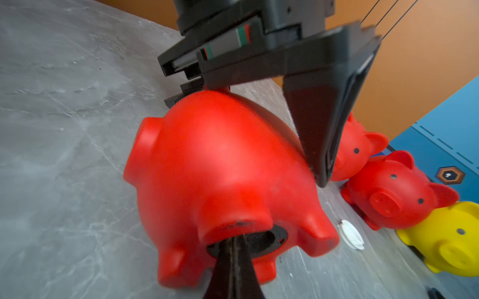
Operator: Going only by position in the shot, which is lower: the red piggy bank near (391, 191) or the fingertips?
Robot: The fingertips.
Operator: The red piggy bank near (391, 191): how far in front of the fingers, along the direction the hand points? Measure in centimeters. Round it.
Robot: 12 cm.
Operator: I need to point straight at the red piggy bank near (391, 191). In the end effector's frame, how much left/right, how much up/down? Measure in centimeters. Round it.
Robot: Right: 22 cm, down: 7 cm.
